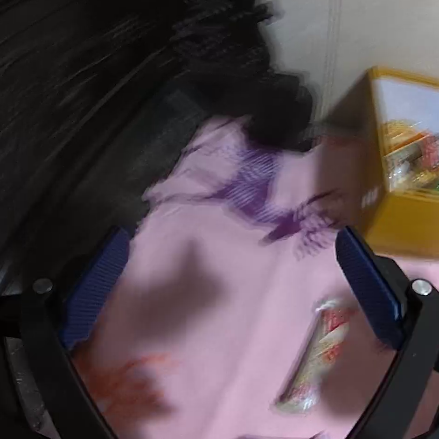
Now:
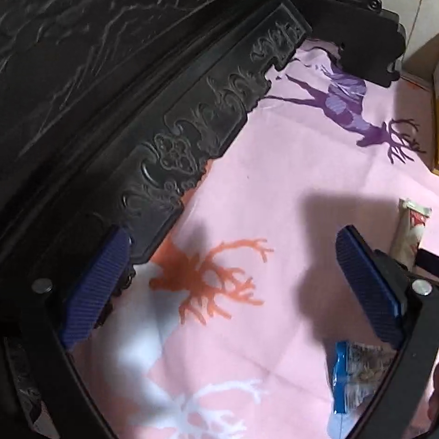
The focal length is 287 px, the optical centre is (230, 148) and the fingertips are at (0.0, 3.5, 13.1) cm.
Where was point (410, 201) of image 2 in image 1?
[326, 301]
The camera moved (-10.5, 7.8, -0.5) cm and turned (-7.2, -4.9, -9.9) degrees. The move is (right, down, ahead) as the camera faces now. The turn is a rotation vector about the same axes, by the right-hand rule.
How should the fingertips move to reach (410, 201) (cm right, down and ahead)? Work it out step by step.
Same point in image 1: (326, 301)
Lens distortion: too large to triangulate
Depth ~ 27.2 cm
Right of the camera ~ 20.2 cm
Down from the camera ~ 5.9 cm
From the fingertips = (right, down, depth) - fingertips = (20.2, 5.9, 27.2) - (0.0, 3.5, 13.1) = (20.2, 2.4, 14.1) cm
Between the fingers? no
